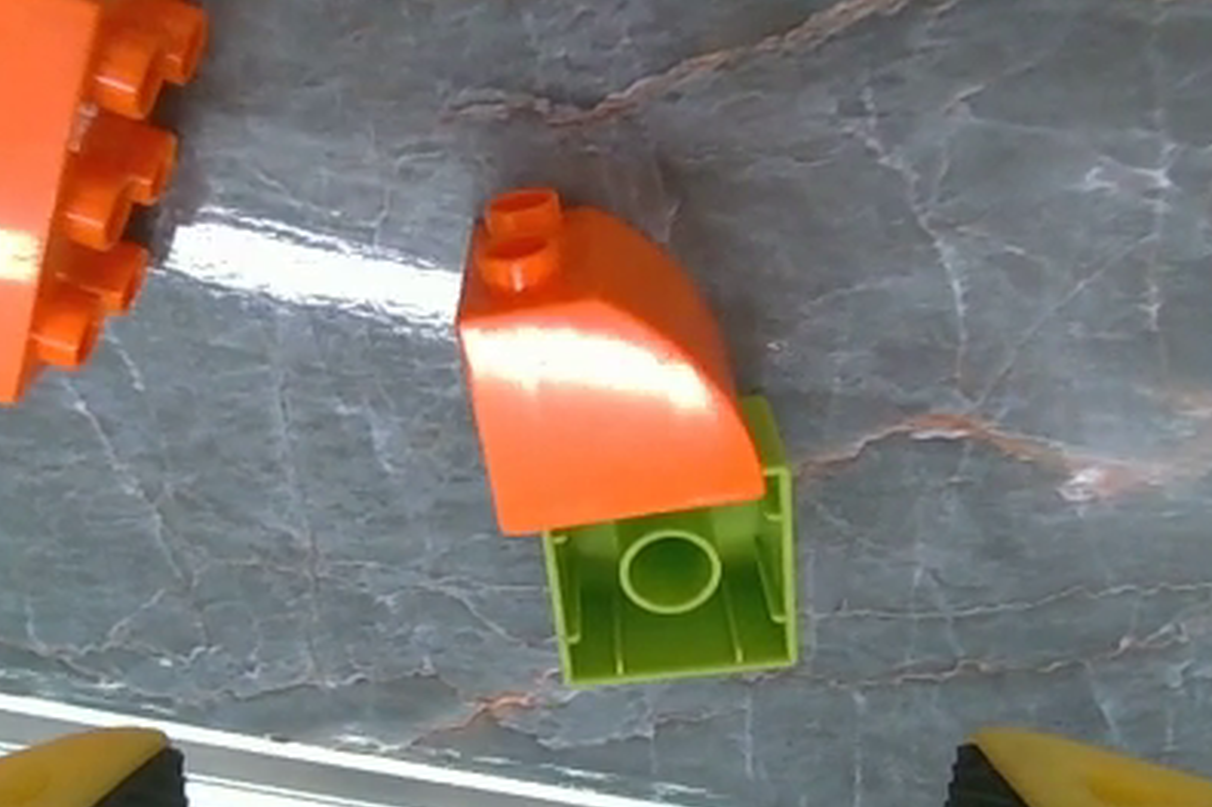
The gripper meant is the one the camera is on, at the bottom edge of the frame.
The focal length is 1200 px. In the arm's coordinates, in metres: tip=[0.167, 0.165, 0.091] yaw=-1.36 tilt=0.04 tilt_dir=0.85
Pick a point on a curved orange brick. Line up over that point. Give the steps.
Curved orange brick: at (596, 369)
Spot straight below the gripper: (572, 466)
Error right in the picture ≈ 0.003 m
Error up in the picture ≈ 0.013 m
Picture right, in the arm's axes = (cos(yaw), sin(yaw)) = (cos(-1.36), sin(-1.36)) = (0.209, -0.978)
Picture up, in the arm's axes = (-sin(yaw), cos(yaw)) = (0.978, 0.209)
Move = error right · picture right + error up · picture up = 0.003 · (0.209, -0.978) + 0.013 · (0.978, 0.209) = (0.013, 0.000) m
Target = tip + move = (0.167, 0.165) + (0.013, 0.000) = (0.180, 0.165) m
Distance to move = √(0.013² + 0.000²) = 0.013 m
Lined up before moving (within 0.02 m)? 0.013 < 0.02, so yes
